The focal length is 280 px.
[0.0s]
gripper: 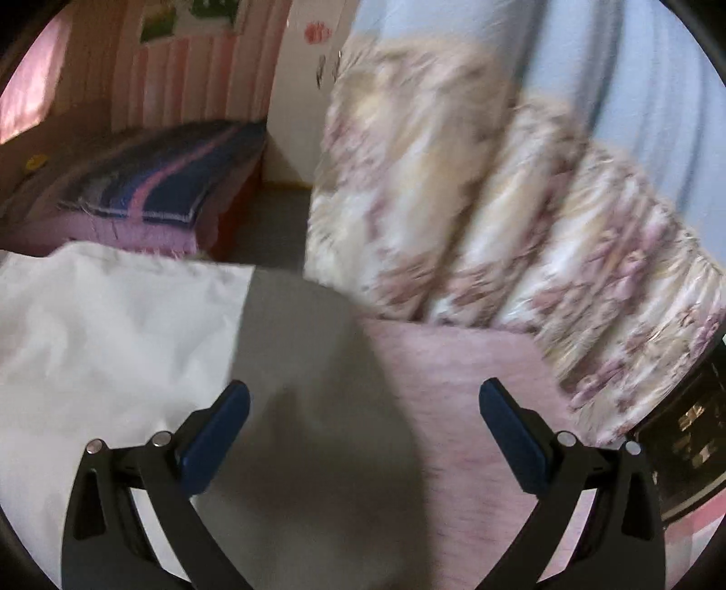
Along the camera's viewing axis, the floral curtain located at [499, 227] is 0.227 metres out.
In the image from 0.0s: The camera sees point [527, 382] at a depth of 0.246 metres.
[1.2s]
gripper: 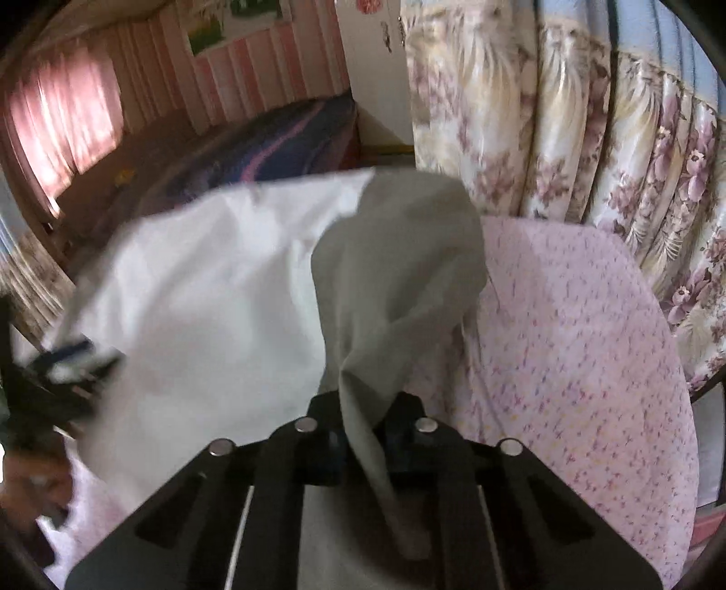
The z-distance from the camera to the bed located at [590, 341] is 0.169 metres.
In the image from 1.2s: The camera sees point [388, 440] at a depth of 0.076 metres.
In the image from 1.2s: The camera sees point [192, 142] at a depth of 2.214 metres.
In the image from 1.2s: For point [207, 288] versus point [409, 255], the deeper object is point [207, 288].
